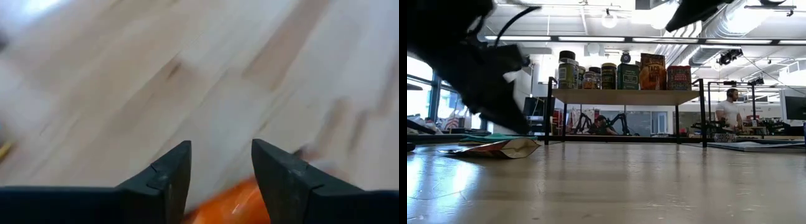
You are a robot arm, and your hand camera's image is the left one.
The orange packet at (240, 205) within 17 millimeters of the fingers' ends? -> No.
